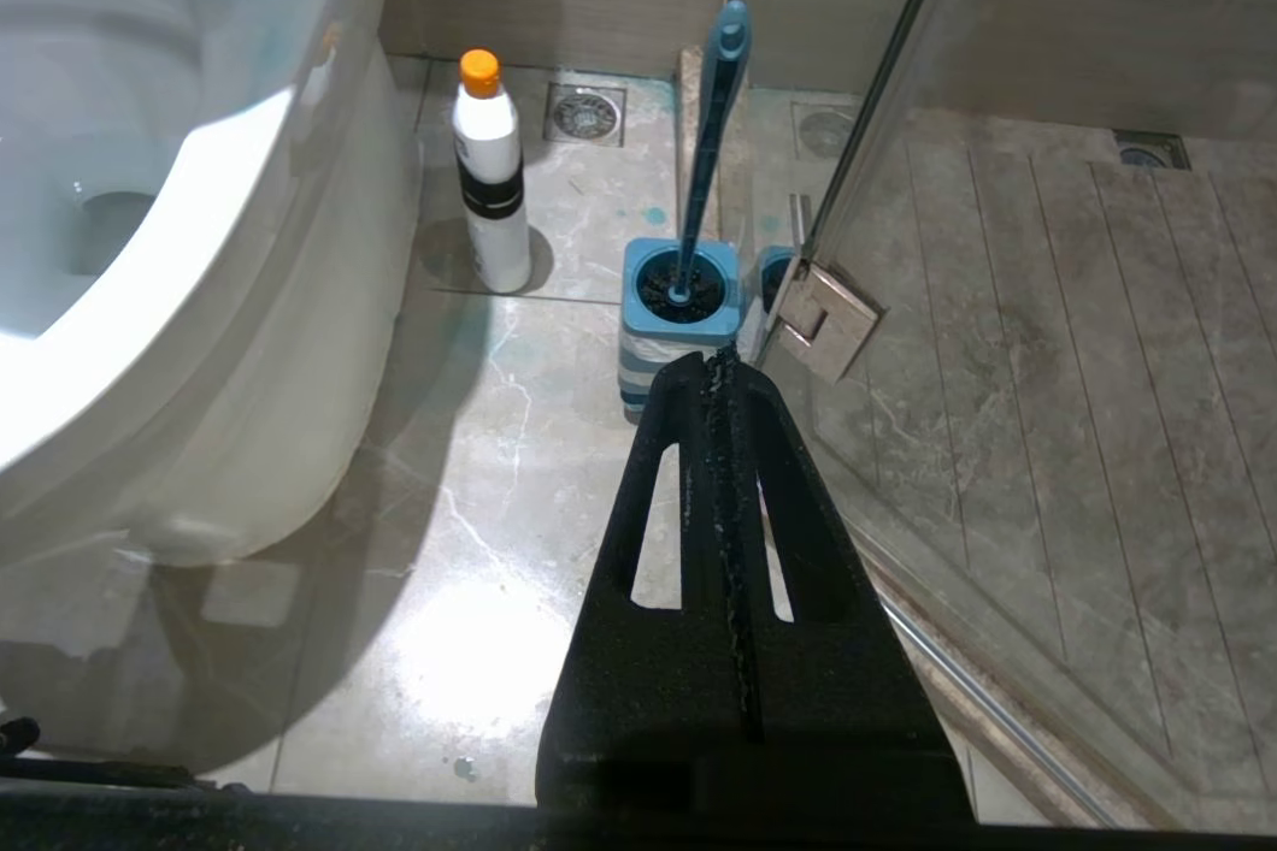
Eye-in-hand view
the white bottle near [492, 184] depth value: 65 centimeters
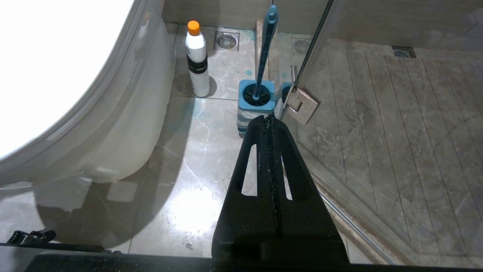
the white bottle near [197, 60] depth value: 64 centimeters
